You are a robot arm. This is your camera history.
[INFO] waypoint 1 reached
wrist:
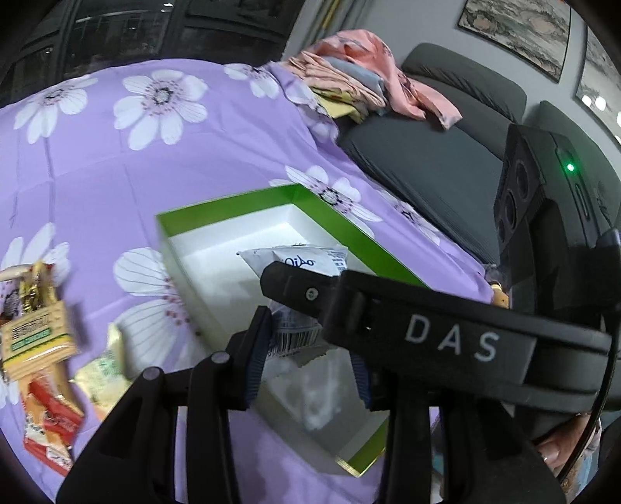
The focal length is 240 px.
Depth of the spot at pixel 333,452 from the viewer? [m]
I'd say 0.150 m.

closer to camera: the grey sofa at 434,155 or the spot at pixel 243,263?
The spot at pixel 243,263, by the look of it.

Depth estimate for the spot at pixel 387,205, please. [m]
Its depth is about 0.535 m.

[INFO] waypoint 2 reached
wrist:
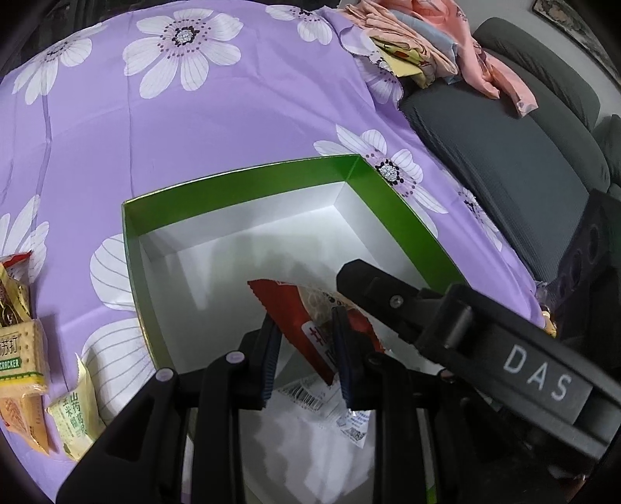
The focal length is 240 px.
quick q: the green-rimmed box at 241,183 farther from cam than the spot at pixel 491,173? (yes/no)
no

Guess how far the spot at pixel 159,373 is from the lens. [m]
About 0.063 m.

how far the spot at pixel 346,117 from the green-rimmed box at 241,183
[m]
Roughly 0.352 m in a straight line.

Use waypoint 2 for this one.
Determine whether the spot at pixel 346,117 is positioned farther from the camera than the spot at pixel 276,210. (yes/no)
yes

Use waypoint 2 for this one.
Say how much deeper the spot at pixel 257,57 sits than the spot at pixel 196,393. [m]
The spot at pixel 257,57 is farther by 0.269 m.

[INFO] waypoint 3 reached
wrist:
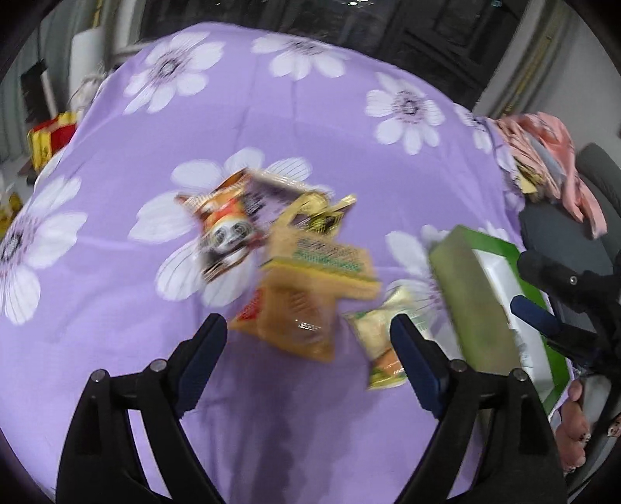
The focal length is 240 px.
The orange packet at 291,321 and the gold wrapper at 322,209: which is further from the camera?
The gold wrapper, by depth.

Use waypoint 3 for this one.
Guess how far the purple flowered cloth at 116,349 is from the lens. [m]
I'd estimate 0.127 m.

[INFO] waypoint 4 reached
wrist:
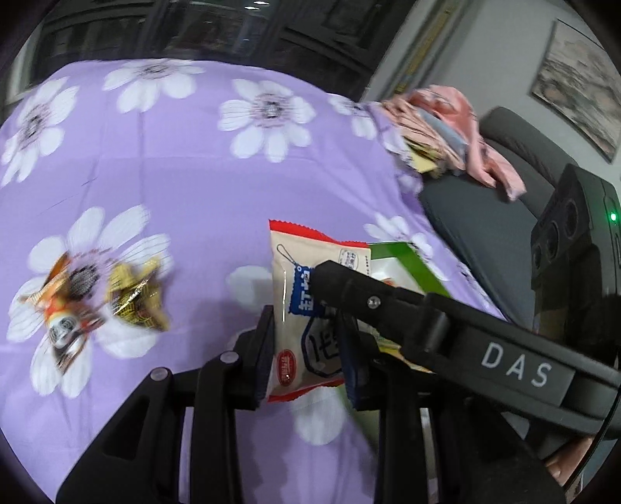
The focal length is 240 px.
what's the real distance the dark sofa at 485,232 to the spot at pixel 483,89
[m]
approx 0.945 m

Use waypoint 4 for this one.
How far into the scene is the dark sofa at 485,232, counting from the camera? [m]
Depth: 0.631 m.

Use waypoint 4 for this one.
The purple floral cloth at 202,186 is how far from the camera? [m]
Somewhere near 0.365 m.

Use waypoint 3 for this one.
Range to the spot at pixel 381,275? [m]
Roughly 0.261 m from the viewpoint.

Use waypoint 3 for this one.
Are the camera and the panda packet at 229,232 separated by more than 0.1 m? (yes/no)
yes

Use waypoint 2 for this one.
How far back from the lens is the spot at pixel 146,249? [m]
Estimated at 0.149 m.

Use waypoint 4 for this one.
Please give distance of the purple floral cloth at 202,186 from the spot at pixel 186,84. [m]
About 0.251 m apart.

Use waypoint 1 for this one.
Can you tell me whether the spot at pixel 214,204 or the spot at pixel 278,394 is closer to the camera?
The spot at pixel 278,394, it seems.

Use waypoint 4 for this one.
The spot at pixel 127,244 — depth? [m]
It's roughly 0.232 m from the lens.

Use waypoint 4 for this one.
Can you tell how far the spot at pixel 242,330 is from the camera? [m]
It's roughly 0.230 m from the lens.

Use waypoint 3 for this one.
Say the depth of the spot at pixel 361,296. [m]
That's 0.204 m.

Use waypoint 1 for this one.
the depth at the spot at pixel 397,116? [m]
0.681 m.

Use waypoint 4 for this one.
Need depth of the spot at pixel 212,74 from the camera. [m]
Roughly 0.393 m.

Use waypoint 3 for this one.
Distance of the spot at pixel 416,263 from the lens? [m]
I'd estimate 0.295 m.

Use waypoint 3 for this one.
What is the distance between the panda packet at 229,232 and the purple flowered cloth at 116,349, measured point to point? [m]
Roughly 0.139 m.

